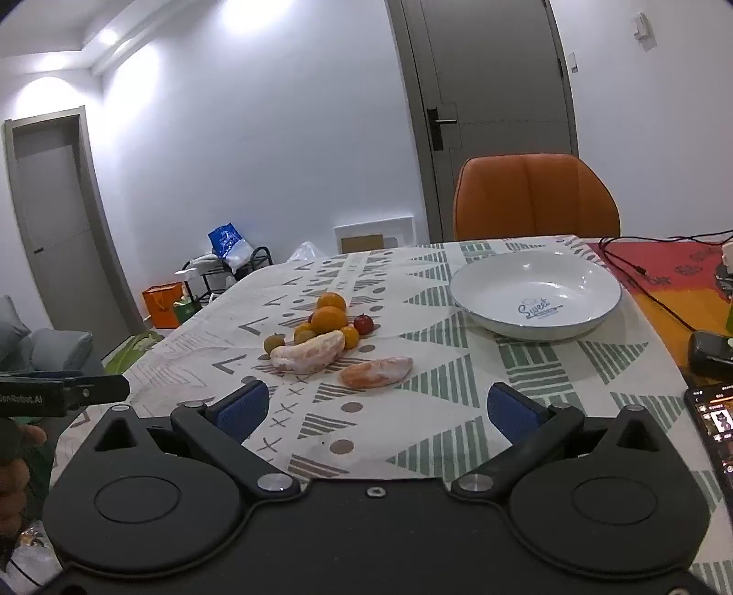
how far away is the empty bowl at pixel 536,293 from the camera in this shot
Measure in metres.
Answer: The depth at the empty bowl at pixel 536,293 is 0.41m.
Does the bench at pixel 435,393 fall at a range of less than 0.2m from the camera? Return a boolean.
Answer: false
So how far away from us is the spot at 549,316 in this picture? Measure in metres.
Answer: From the viewpoint of this photo, the spot at 549,316 is 0.35m away.
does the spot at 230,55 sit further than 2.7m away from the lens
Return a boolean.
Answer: false
